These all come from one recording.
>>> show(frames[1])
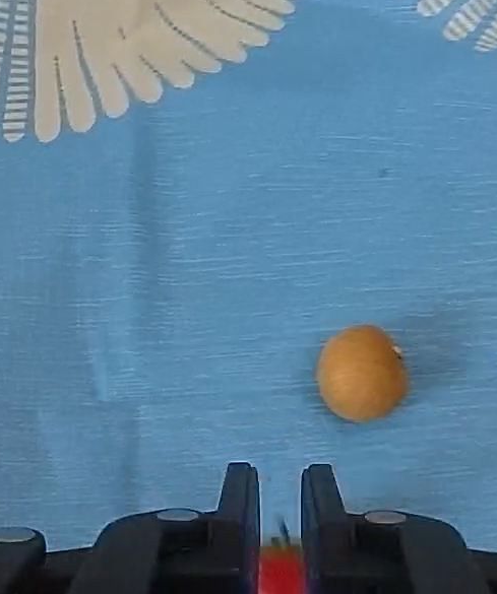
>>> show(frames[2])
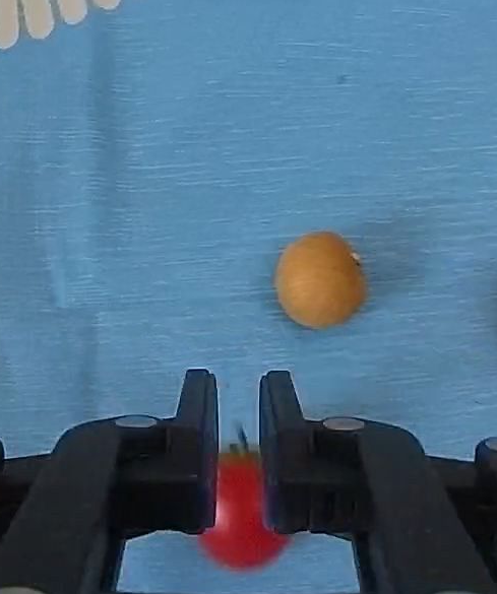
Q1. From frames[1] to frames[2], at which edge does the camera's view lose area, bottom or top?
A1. Top.

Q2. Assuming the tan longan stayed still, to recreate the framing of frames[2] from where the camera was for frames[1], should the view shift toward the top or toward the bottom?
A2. Toward the bottom.

